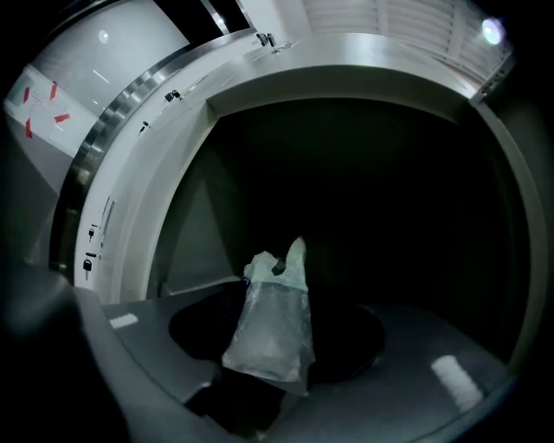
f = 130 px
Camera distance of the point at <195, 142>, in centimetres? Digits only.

11.1

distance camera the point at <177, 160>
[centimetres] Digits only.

10.2

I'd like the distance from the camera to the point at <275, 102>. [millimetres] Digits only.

96

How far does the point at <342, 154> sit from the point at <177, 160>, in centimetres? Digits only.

18.1

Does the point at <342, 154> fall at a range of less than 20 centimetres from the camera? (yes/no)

Yes.

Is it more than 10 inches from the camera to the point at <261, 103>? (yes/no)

No.

